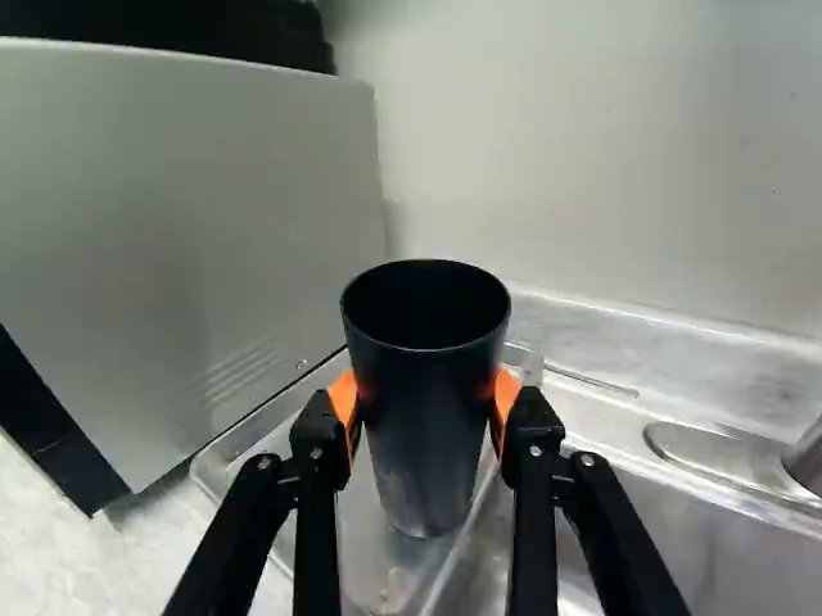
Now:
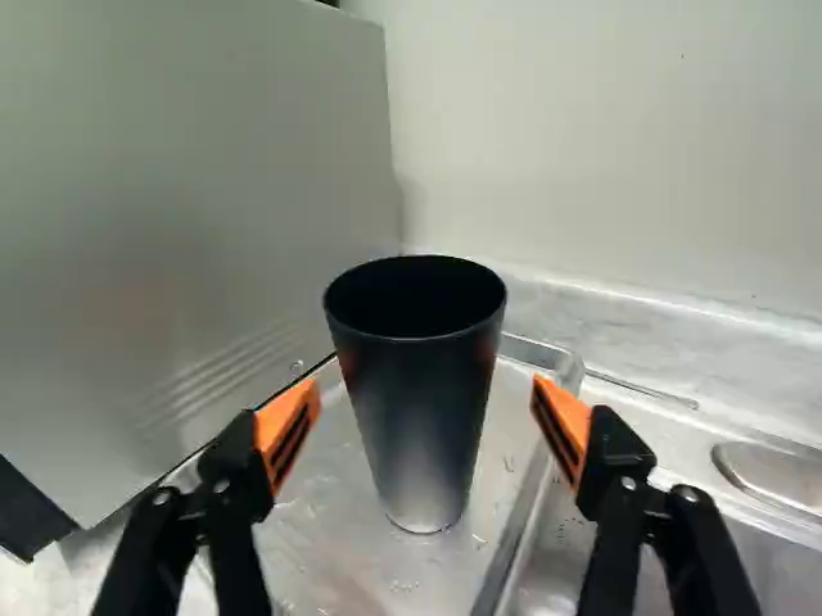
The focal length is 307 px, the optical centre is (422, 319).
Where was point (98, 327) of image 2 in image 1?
[154, 332]
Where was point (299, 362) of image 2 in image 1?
[304, 361]
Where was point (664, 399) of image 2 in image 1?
[611, 390]
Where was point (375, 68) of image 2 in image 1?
[365, 118]
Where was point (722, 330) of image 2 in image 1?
[654, 331]
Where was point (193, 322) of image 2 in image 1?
[221, 328]
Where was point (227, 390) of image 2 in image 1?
[246, 383]
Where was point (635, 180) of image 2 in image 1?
[580, 208]
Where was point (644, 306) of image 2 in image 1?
[592, 311]
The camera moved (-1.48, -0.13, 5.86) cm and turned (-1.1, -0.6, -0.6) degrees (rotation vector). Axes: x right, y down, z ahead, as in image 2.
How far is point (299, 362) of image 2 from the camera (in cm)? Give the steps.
In image 1: (304, 361)
Lens distortion: small
Corrected for the turn = (304, 361) rotated by (1.1, 0.6, 0.6) degrees = (308, 354)
Shift in x = 308 - 299 = 9 px, too small to triangulate
Depth by eye ≈ 29.6 cm
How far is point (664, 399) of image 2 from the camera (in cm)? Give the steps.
In image 1: (611, 390)
Lens distortion: small
Corrected for the turn = (611, 390) rotated by (1.1, 0.6, 0.6) degrees = (614, 386)
Shift in x = 614 - 664 = -50 px
Pixels from centre = 614 - 422 = 192 px
Depth = (focal length × move right - pixels from centre × move ahead) / shift = (307 × (-1.48) - 192 × 5.86) / (-50) = (-454.36 - 1125.12) / (-50) = -1579.48 / (-50) = 31.6 cm
